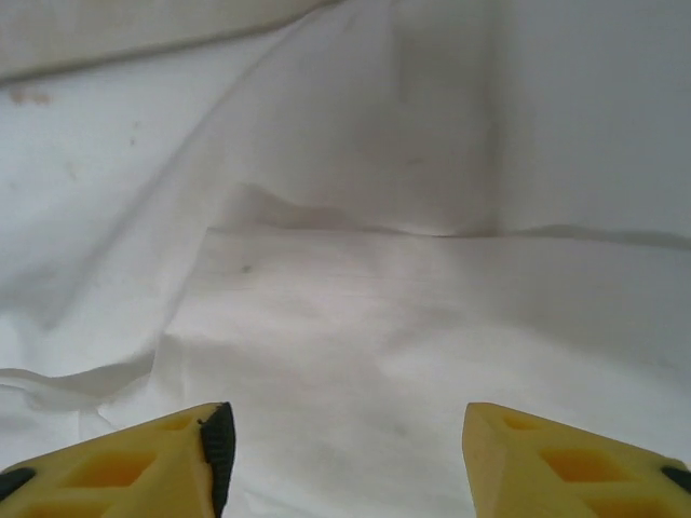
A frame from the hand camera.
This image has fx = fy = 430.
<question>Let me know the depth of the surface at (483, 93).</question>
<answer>roughly 14.8 cm</answer>
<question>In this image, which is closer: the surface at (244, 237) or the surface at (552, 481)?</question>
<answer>the surface at (552, 481)</answer>
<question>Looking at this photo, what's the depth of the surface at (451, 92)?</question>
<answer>roughly 14.9 cm</answer>
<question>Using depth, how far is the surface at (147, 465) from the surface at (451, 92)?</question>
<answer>roughly 14.1 cm</answer>
